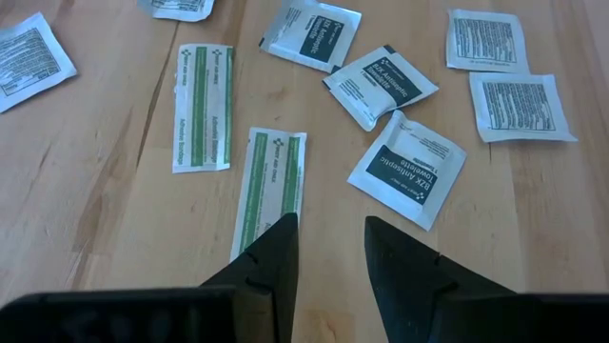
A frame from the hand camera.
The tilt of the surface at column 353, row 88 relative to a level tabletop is 2 deg.
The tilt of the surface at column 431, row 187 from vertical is 88 deg.
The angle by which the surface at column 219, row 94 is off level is 0 deg.
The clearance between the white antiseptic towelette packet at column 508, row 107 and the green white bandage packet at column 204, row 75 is 15 cm.
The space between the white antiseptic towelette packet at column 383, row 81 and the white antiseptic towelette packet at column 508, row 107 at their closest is 2 cm.
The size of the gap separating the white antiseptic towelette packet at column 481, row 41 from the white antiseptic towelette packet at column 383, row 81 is 2 cm.
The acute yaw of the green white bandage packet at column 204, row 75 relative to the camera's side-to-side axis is 87 deg.
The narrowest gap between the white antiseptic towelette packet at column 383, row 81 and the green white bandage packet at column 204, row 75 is 6 cm.
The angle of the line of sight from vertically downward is 19 deg.
